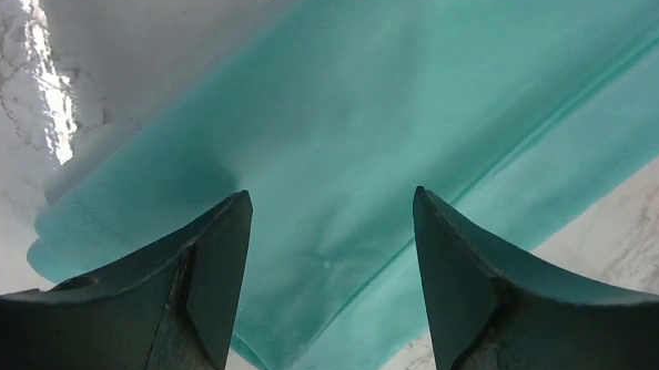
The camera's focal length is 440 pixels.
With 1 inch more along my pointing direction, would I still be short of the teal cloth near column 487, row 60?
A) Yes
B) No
A)
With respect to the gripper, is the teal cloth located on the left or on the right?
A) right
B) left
A)
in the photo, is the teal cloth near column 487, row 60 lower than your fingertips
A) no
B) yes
A)
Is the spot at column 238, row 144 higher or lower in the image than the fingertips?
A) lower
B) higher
B)
